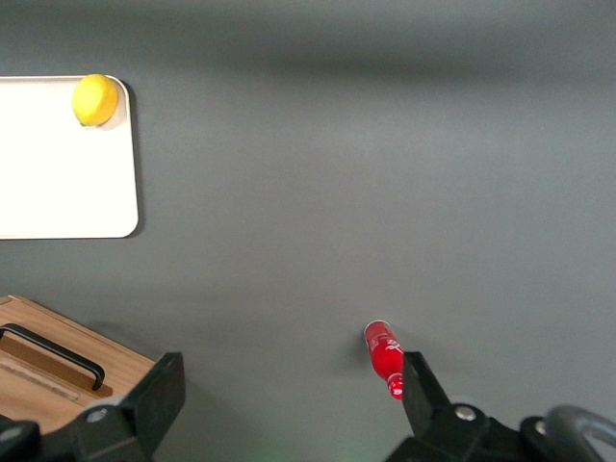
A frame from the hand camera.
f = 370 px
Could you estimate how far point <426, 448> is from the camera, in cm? 7.9 cm
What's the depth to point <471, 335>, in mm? 640 mm
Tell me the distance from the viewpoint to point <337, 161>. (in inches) 23.8 in
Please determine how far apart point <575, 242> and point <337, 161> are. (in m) 0.423 m
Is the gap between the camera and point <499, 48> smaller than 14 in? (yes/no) No
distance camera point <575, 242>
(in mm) 619 mm
